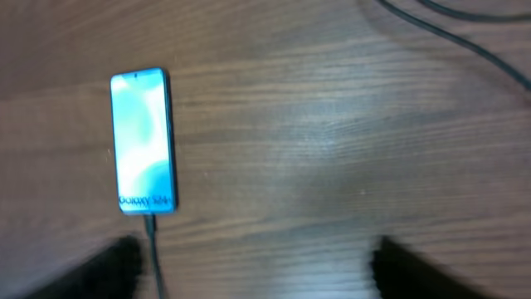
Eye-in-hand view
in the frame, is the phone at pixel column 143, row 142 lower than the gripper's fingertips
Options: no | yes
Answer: no
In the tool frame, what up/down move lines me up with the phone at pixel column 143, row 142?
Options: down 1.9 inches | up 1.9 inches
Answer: down 1.9 inches
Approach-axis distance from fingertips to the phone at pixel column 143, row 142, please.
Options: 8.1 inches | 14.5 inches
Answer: 8.1 inches
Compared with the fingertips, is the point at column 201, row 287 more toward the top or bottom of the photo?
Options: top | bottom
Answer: bottom
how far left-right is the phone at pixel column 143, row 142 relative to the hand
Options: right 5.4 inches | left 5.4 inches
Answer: left 5.4 inches
